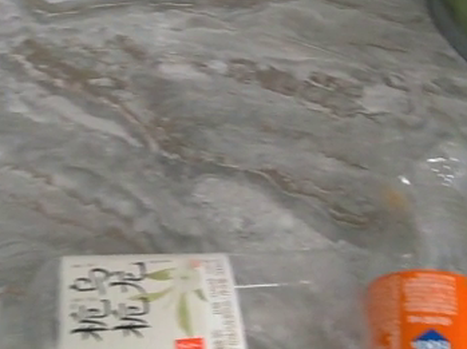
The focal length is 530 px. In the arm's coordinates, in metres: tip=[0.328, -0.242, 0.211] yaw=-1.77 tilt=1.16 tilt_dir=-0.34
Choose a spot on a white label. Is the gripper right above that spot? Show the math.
White label: at (155, 325)
Going straight down, the gripper lands: below the picture
Offset right in the picture ≈ 0.015 m
Offset up in the picture ≈ 0.049 m
Picture right, in the arm's axes = (cos(yaw), sin(yaw)) = (cos(-1.77), sin(-1.77)) = (-0.198, -0.980)
Picture up, in the arm's axes = (-sin(yaw), cos(yaw)) = (0.980, -0.198)
Move = offset right * picture right + offset up * picture up = 0.015 * (-0.198, -0.980) + 0.049 * (0.980, -0.198) = (0.045, -0.024) m
New position = tip + move = (0.328, -0.242) + (0.045, -0.024) = (0.373, -0.266) m
Distance to move = sqrt(0.045^2 + (-0.024)^2) = 0.051 m
Lined up (within 0.02 m)? 0.051 >= 0.02, so no
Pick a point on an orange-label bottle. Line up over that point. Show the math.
Orange-label bottle: at (428, 320)
Going straight down, the gripper lands: below the picture
Offset right in the picture ≈ 0.148 m
Offset up in the picture ≈ 0.061 m
Picture right, in the arm's axes = (cos(yaw), sin(yaw)) = (cos(-1.77), sin(-1.77)) = (-0.198, -0.980)
Picture up, in the arm's axes = (-sin(yaw), cos(yaw)) = (0.980, -0.198)
Move = offset right * picture right + offset up * picture up = 0.148 * (-0.198, -0.980) + 0.061 * (0.980, -0.198) = (0.030, -0.157) m
New position = tip + move = (0.328, -0.242) + (0.030, -0.157) = (0.358, -0.399) m
Distance to move = sqrt(0.030^2 + (-0.157)^2) = 0.160 m
Lined up before the move (within 0.02 m)? 0.160 >= 0.02, so no
